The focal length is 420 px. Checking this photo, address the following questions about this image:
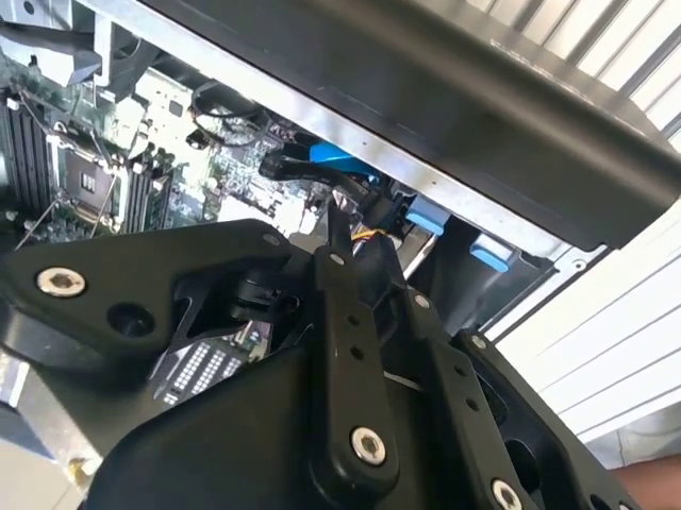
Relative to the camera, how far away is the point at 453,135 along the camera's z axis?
140 millimetres

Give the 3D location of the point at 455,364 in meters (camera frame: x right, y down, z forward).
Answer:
(0.026, 0.025, 0.093)

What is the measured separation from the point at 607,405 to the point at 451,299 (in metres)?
0.31

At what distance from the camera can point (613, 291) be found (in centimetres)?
35.7

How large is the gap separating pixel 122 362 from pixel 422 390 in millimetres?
59

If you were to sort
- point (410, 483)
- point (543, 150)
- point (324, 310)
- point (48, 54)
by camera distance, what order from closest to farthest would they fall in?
point (410, 483) → point (324, 310) → point (543, 150) → point (48, 54)

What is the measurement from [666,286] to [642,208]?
268 millimetres

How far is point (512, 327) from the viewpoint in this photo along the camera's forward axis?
18.5 cm

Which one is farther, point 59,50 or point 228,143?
point 228,143

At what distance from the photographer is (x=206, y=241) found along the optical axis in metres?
0.10

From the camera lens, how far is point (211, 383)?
48.1 centimetres

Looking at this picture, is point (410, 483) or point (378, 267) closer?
point (410, 483)

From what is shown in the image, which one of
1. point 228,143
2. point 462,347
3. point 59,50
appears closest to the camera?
point 462,347

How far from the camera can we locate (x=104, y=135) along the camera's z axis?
1.216 ft

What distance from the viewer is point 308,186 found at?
34.7 centimetres

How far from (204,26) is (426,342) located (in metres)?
0.12

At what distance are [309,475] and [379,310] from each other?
70mm

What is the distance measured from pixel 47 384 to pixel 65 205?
0.45 m

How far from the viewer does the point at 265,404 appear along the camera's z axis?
0.07 m

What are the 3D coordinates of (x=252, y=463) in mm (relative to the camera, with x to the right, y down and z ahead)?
(-13, 31, 61)

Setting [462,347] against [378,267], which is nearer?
[462,347]

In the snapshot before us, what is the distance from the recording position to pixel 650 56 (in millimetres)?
255

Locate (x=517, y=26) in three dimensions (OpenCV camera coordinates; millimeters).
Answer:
(111, -143, 261)
